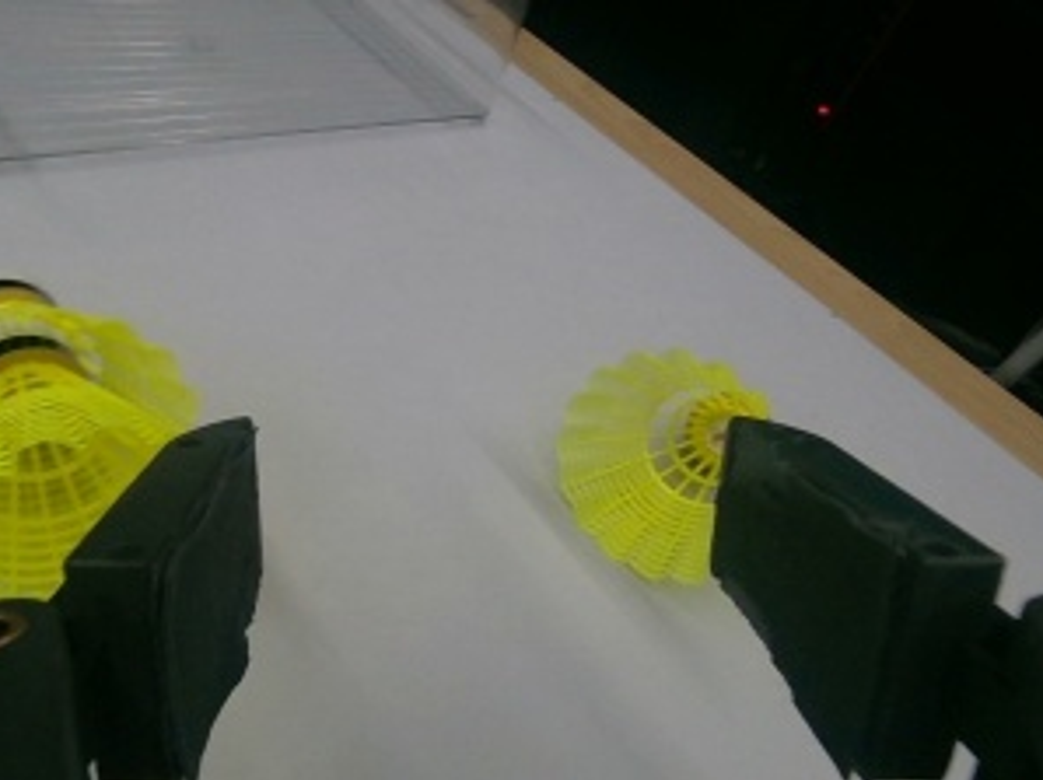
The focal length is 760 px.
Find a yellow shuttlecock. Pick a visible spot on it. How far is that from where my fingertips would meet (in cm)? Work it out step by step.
Where the fingertips would meet: pixel (482, 464), depth ≈ 11.2 cm
Yellow shuttlecock: pixel (656, 403), depth ≈ 23.6 cm
Forward = object depth - fingertip depth = 23.6 - 11.2 = 12.4 cm
Right of the fingertips ≈ 6.4 cm
Down from the fingertips ≈ -1.1 cm
Distance = sqrt(forward^2 + right^2 + down^2) = sqrt(12.4^2 + 6.4^2 + (-1.1)^2) = 14.0 cm
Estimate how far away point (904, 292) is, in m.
1.599
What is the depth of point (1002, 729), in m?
0.062
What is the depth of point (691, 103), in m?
1.494
